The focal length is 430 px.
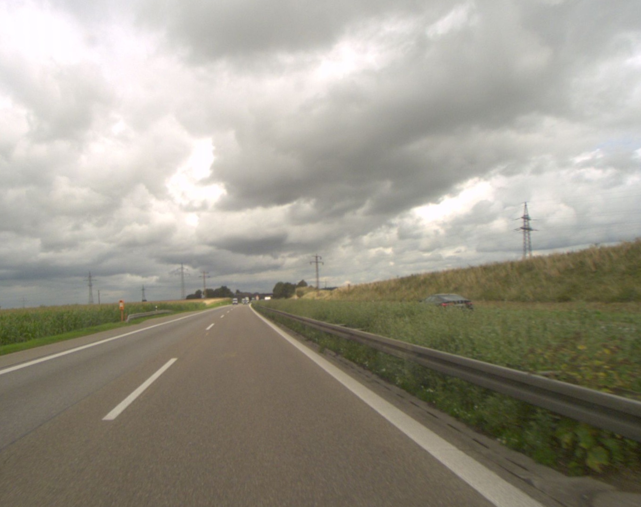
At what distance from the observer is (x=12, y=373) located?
9.11 meters

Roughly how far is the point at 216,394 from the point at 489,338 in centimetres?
441

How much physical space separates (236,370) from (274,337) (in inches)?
316

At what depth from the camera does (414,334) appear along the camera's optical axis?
8.15 metres

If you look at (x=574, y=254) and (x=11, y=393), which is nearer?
(x=11, y=393)

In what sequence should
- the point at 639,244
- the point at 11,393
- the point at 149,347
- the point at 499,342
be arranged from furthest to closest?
the point at 639,244 → the point at 149,347 → the point at 11,393 → the point at 499,342

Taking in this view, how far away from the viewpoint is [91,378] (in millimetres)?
8532

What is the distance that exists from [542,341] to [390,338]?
2.97 metres

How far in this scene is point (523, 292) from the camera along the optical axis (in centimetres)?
3925

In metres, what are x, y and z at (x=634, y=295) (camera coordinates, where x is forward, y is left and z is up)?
(29.13, -17.74, -2.74)

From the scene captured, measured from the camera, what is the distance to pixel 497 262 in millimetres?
51806

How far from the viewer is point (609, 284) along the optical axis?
32131 mm

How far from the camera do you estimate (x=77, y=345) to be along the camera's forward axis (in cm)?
1578

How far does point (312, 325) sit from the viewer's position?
1640 centimetres

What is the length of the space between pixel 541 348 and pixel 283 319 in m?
21.7

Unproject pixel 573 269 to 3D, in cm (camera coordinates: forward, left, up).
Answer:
(3795, -1885, -157)

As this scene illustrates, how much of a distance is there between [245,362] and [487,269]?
4618cm

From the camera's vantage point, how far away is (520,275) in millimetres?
43345

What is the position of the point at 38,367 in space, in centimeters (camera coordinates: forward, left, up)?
(997, 758, -300)

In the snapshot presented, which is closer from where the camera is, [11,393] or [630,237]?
[11,393]

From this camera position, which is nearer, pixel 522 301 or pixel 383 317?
pixel 383 317

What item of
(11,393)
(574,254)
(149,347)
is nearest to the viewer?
(11,393)

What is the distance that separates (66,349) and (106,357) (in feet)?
12.1
